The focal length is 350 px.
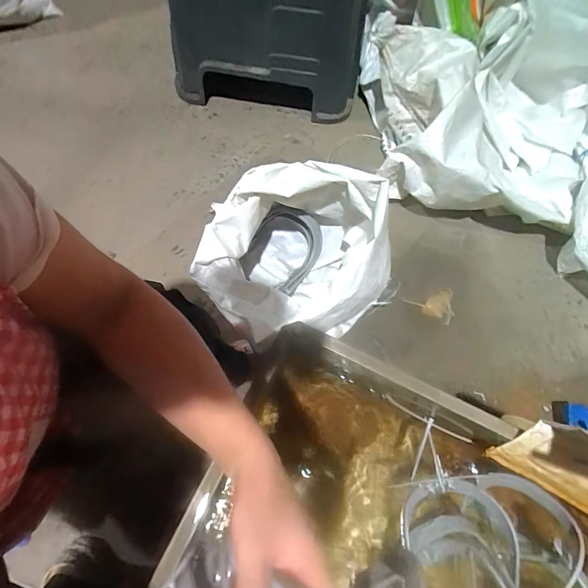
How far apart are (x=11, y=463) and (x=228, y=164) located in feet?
2.878

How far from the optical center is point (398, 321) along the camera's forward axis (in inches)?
34.61

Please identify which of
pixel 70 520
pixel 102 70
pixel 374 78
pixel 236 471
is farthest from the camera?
pixel 102 70

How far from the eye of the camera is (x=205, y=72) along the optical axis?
994mm

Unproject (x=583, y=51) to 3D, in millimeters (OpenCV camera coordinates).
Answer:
(705, -590, 860)

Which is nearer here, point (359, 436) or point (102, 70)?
point (359, 436)

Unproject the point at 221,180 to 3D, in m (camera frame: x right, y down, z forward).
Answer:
(-0.200, -0.311, 0.956)

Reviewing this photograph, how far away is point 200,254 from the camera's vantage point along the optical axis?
64.7 centimetres

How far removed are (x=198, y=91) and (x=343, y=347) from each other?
940mm

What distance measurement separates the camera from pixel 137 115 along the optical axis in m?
1.071

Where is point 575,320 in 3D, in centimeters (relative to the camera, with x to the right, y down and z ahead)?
(66.5, 6.2, 84.1)

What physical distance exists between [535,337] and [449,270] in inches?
9.68

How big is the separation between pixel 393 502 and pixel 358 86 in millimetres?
1117

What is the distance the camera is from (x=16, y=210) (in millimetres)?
215

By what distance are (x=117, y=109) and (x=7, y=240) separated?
108.8 centimetres

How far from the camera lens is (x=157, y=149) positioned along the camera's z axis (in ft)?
3.378

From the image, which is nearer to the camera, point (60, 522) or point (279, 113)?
point (60, 522)

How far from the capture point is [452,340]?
848 millimetres

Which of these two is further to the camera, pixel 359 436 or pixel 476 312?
pixel 476 312

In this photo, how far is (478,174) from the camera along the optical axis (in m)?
0.732

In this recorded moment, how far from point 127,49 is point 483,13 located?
1.036 m

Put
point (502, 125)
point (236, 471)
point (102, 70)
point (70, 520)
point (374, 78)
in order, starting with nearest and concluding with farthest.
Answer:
point (236, 471), point (70, 520), point (502, 125), point (374, 78), point (102, 70)

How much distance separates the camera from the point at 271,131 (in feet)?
3.249
